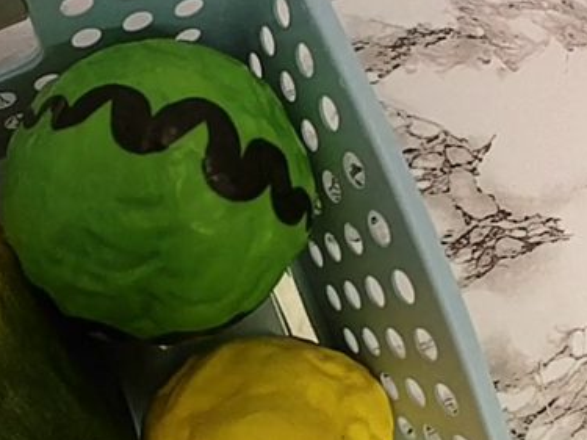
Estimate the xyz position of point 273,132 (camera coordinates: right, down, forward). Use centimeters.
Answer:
(-0.4, -2.0, 11.7)

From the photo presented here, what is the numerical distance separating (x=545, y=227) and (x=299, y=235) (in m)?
0.145

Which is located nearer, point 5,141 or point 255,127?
point 255,127

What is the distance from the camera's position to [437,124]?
0.214 m

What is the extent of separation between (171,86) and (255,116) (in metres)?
0.020

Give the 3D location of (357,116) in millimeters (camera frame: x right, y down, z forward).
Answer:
(14, -22, 113)

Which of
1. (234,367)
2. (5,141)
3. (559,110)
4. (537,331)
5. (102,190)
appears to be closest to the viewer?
(102,190)

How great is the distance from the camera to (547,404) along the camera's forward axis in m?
0.205

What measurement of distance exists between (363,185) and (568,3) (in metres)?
0.218

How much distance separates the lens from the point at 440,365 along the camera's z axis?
0.118m

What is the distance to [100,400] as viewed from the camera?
0.402 ft

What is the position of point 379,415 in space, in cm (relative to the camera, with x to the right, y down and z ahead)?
(2.4, 5.3, 13.7)

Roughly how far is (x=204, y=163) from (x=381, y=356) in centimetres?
7.9

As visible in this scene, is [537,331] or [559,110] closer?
[537,331]

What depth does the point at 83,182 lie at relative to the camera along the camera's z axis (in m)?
0.099

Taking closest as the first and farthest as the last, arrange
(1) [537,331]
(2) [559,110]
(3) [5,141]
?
(3) [5,141] < (1) [537,331] < (2) [559,110]

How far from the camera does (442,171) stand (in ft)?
0.690

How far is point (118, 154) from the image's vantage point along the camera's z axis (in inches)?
3.86

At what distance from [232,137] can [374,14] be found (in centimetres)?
14.0

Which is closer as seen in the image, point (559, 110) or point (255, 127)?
point (255, 127)

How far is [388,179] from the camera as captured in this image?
112mm

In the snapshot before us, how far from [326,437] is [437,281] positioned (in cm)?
4.2

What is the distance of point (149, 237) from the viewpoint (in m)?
0.102
